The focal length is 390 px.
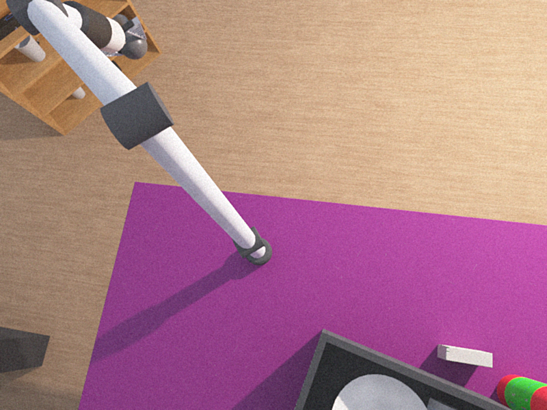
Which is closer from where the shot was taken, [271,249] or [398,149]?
[271,249]

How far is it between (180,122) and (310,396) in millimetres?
1542

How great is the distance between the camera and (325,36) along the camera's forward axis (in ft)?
6.823

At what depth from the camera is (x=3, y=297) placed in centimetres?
191.4

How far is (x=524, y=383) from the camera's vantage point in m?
0.791

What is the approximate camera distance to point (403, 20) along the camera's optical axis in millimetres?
2046

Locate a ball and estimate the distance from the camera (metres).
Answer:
(134,46), 0.800 metres

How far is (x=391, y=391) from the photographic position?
0.759 metres

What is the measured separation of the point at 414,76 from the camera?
76.83 inches

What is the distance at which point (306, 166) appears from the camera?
6.222 feet

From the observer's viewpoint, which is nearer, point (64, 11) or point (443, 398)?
point (64, 11)

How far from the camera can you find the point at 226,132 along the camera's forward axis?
6.564 ft

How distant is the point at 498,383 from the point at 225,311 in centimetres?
64.6

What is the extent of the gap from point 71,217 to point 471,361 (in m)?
1.858

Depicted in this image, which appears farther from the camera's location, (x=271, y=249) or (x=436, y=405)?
(x=271, y=249)

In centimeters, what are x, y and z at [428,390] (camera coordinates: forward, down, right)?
(88.8, 41.8, 34.9)

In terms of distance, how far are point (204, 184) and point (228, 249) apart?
0.496m

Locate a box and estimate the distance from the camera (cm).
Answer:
(465, 355), 83.7 cm

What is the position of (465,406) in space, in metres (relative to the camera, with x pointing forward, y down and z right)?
(0.870, 0.446, 0.423)
